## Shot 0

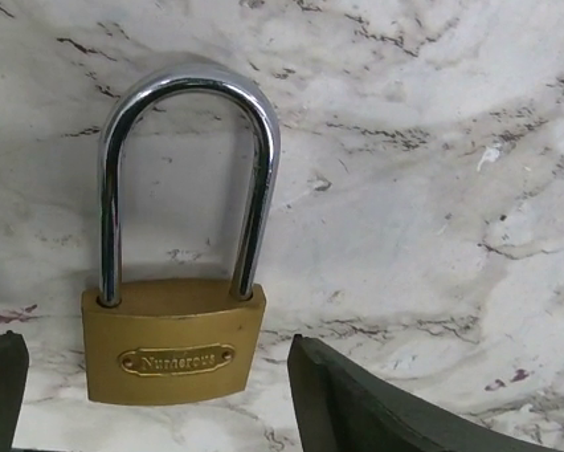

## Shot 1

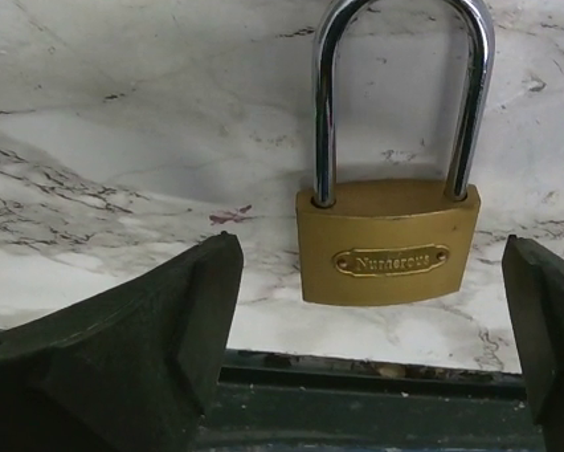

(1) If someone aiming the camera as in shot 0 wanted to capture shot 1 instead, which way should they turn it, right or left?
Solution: left
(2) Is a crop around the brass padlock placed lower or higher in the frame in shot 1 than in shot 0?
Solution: higher
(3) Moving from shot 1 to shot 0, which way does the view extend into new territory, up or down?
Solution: up
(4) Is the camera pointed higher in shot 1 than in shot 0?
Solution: no
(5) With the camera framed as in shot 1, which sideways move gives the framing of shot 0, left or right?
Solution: right
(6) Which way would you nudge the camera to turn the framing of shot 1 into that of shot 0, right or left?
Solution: right
